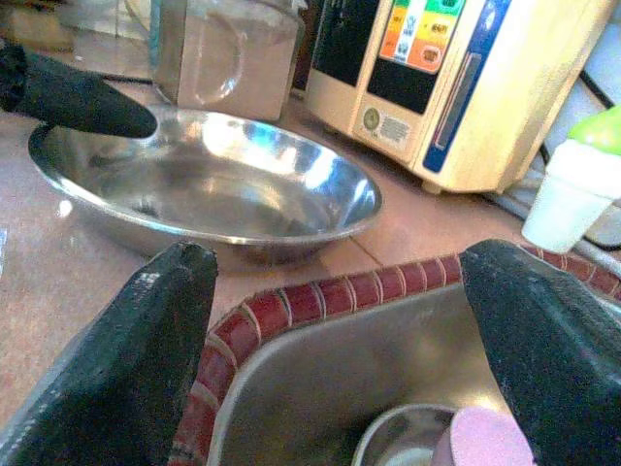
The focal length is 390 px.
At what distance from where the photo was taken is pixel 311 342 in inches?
7.13

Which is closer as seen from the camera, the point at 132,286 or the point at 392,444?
the point at 132,286

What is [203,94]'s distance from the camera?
1.115 feet

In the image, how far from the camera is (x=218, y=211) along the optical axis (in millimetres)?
231

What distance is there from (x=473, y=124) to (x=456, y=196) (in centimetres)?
8.6

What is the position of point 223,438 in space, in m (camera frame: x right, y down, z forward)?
(-0.027, 0.067, 0.124)

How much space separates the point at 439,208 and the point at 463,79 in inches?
3.92

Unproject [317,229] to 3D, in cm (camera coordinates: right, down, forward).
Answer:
(0.5, 0.1, 22.6)

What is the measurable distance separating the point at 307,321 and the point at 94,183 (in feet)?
0.451

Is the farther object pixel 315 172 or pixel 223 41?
pixel 223 41

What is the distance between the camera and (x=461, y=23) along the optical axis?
276mm

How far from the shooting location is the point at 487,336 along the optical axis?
9.0cm

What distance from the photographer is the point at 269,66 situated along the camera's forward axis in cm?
35.4

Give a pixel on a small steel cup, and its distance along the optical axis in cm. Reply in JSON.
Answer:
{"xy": [408, 443], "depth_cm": 27.1}

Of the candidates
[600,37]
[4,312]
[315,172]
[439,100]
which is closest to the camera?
[4,312]

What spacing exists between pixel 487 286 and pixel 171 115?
244mm

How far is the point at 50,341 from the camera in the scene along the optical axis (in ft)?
0.407

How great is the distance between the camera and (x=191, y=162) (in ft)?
0.868
